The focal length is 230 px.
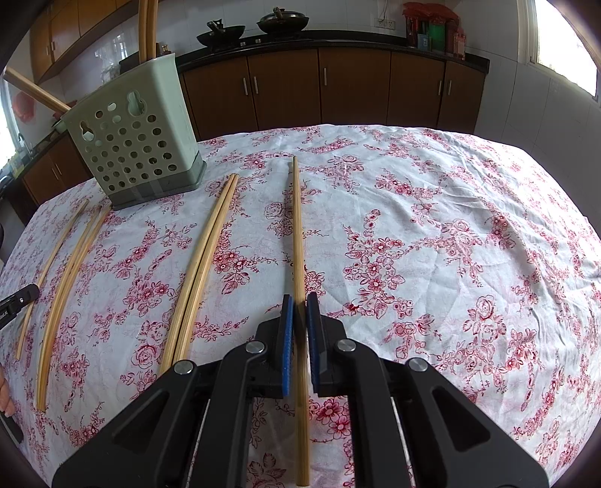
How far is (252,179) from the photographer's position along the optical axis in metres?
0.22

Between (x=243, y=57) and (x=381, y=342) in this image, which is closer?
(x=381, y=342)

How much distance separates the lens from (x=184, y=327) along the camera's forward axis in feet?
0.39

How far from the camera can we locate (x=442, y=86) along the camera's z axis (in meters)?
0.98

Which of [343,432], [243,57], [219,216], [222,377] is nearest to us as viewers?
[222,377]

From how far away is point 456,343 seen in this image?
0.10 m

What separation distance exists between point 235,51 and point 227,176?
116.6 centimetres

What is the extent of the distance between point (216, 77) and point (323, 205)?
126.2 cm

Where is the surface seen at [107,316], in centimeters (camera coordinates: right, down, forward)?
(-14.8, 5.6, 12.6)

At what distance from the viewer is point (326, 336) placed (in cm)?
8.8

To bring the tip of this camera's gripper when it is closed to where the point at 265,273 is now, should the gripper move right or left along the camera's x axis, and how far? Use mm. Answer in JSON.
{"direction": "left", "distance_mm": 23}

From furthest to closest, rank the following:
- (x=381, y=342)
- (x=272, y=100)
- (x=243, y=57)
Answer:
(x=272, y=100)
(x=243, y=57)
(x=381, y=342)

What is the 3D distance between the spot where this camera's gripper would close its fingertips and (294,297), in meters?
0.008

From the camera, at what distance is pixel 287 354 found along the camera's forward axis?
0.254 feet

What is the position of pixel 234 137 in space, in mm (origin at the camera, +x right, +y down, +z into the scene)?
(-93, -152, 297)

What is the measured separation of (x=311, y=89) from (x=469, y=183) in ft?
3.89

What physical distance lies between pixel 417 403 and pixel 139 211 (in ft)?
0.90

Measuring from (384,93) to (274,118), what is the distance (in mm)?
674

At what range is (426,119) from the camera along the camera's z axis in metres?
1.18

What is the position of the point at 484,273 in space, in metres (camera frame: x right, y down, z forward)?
(0.134, 0.022, 0.129)

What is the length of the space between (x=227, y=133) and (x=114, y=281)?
1334 mm

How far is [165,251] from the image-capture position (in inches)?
6.50

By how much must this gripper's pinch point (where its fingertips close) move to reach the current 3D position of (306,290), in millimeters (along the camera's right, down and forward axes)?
(3, -9, 7)

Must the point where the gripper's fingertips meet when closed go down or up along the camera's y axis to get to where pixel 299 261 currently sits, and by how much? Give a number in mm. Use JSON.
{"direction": "up", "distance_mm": 25}

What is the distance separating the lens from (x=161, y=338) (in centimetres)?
11.8

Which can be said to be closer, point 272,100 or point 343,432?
point 343,432
